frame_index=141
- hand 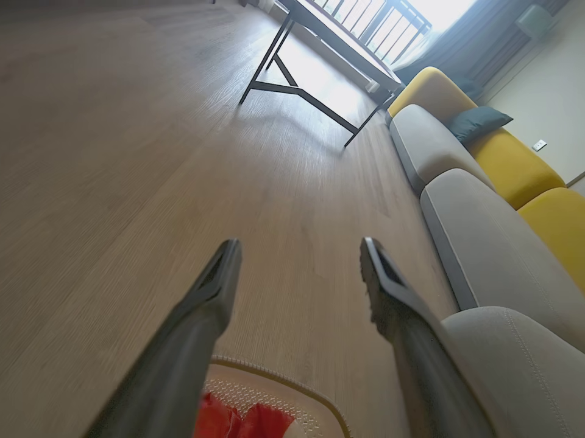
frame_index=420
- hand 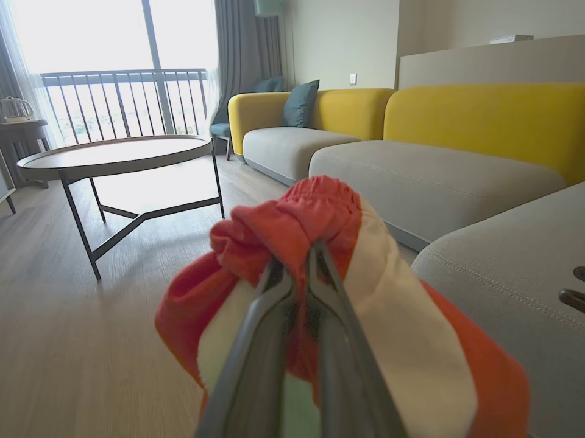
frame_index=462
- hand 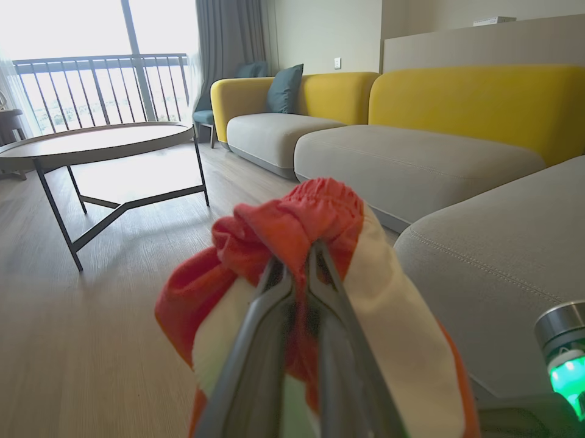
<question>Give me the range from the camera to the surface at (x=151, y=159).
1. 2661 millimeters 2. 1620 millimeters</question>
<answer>1</answer>
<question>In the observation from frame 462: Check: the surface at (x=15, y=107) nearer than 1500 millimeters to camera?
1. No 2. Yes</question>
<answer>1</answer>
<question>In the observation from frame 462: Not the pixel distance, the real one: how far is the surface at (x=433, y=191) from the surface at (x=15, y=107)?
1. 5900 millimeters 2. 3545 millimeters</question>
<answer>2</answer>
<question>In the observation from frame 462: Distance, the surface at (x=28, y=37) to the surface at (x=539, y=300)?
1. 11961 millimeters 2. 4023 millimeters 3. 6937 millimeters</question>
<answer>2</answer>
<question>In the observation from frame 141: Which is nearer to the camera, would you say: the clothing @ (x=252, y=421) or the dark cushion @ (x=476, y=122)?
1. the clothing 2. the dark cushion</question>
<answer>1</answer>
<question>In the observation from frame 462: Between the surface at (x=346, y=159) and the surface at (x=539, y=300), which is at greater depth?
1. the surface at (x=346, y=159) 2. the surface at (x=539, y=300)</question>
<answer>1</answer>
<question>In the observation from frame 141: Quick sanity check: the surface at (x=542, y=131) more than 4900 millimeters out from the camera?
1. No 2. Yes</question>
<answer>1</answer>
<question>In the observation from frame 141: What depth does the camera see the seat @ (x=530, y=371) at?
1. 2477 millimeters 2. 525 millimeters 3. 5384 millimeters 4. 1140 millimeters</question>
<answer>2</answer>
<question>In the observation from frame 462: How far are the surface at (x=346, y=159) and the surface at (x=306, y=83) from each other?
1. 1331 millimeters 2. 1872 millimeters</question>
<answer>1</answer>
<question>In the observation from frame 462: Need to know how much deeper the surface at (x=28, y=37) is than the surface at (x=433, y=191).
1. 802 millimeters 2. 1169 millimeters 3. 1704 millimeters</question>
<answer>3</answer>
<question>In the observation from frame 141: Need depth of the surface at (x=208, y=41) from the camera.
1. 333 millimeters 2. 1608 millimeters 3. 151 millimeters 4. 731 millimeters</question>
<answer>2</answer>
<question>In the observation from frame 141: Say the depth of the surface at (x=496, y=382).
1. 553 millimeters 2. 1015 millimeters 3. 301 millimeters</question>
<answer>1</answer>
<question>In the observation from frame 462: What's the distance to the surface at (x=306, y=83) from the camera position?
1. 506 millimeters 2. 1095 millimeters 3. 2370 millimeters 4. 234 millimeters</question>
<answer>3</answer>
